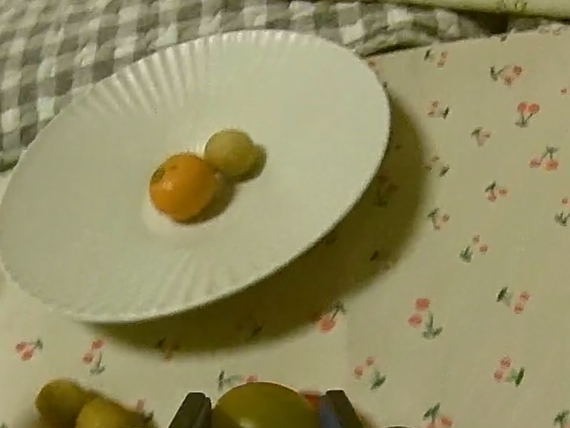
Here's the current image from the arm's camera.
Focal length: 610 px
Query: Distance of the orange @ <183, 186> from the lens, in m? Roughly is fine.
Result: Somewhere near 0.30 m.
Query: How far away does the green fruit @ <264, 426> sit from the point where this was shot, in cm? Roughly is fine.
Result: Maybe 13 cm.
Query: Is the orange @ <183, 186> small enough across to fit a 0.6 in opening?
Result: no
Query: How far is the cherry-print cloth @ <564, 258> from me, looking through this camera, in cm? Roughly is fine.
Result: Around 23 cm.
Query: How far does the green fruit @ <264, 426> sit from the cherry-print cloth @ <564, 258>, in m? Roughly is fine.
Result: I'd say 0.16 m.
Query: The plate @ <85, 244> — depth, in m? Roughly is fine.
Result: Maybe 0.30 m.
